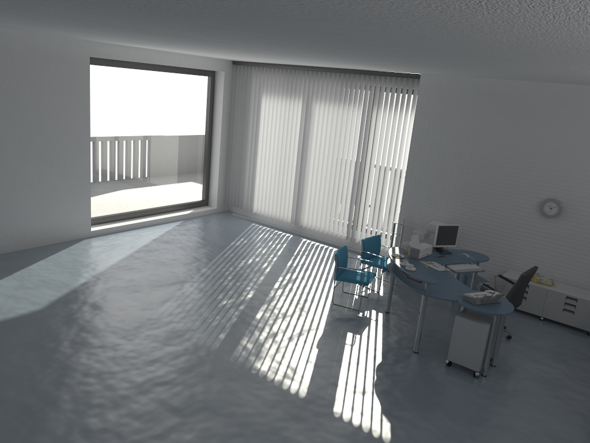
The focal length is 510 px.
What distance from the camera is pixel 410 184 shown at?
851cm

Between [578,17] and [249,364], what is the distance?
4311 mm

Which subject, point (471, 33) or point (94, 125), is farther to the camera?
point (94, 125)

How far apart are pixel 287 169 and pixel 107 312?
5.05 m

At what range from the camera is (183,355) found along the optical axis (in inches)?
211

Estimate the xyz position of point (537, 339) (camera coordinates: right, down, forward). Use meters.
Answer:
(3.11, 1.51, 6.55)

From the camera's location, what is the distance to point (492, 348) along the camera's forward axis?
5.45 m

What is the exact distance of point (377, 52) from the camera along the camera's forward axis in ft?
15.5

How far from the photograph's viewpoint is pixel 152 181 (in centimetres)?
997

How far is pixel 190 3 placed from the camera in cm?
274

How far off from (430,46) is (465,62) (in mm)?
1378

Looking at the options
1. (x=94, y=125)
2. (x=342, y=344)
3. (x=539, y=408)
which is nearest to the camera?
(x=539, y=408)

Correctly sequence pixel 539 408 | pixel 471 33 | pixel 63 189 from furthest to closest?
pixel 63 189, pixel 539 408, pixel 471 33

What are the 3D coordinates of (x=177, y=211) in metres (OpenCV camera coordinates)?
(-2.43, -0.21, 10.55)

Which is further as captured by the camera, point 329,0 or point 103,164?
point 103,164

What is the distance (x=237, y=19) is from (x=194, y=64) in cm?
688

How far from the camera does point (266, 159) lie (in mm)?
10400

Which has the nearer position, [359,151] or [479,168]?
[479,168]

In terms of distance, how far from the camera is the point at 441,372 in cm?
553

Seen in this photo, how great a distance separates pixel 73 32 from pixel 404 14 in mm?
5272

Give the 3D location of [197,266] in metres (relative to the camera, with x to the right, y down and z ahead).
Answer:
(-1.51, 0.70, 7.89)

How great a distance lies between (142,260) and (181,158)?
3133 mm

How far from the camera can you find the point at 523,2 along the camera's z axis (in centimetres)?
184
